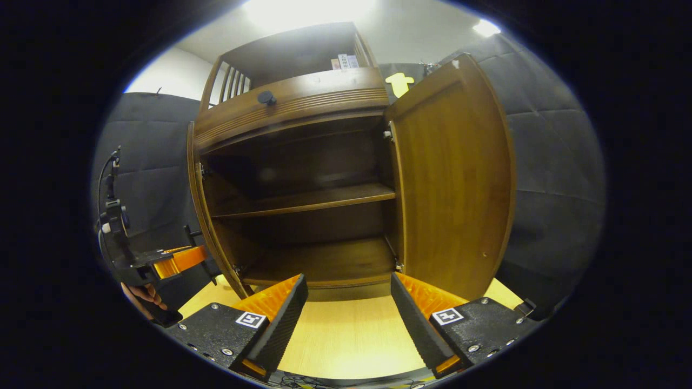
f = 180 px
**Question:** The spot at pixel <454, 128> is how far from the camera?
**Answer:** 6.1 in

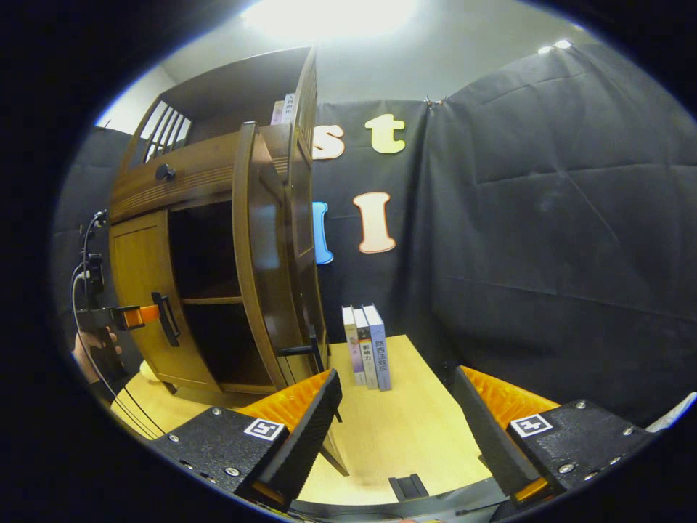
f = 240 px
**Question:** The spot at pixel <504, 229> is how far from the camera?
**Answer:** 22.6 in

